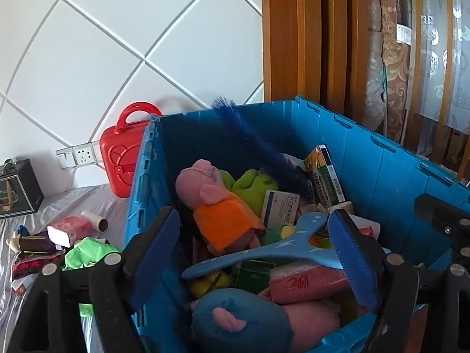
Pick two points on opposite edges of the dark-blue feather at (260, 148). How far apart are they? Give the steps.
Physical size ≈ 31.1 cm
Endpoints: (213, 101), (312, 201)
Size in pixels = sqrt((312 - 213)^2 + (201 - 101)^2) = 141 px
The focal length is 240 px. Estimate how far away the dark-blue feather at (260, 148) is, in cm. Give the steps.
Distance = focal length * physical size / size in pixels = 240 * 31.1 / 141 = 52.9 cm
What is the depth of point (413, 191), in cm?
29.4
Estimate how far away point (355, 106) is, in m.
0.962
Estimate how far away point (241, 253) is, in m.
0.267
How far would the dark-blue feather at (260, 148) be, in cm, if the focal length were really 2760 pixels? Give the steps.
Distance = focal length * physical size / size in pixels = 2760 * 31.1 / 141 = 608.8 cm
